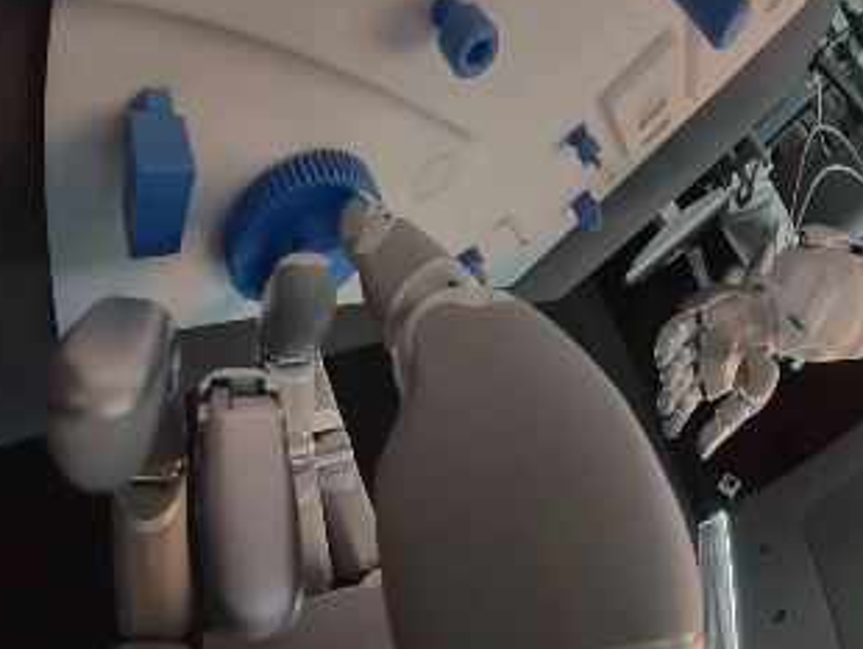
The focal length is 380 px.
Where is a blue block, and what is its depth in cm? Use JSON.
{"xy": [157, 168], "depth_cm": 6.1}
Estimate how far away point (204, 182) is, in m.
0.103
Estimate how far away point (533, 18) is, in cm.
9.3
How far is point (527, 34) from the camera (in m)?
0.099
